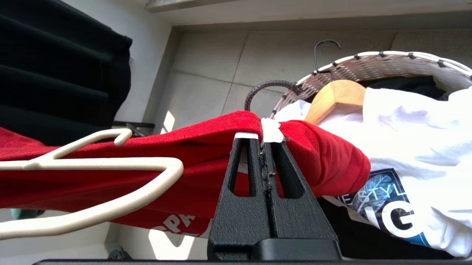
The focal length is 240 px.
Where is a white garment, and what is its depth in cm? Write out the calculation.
Pixel: (410, 130)
Opposite edges: (395, 90), (395, 236)
Apparent span = 236 − 90 = 146 px
Physical span ≈ 20.8 cm
Depth = focal length × physical span / apparent span = 240 × 20.8 / 146 = 34.2 cm
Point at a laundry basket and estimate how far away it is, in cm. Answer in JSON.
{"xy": [371, 65], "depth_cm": 41.5}
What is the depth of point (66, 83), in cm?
54.3
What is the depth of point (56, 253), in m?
1.463
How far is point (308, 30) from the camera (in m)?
0.913
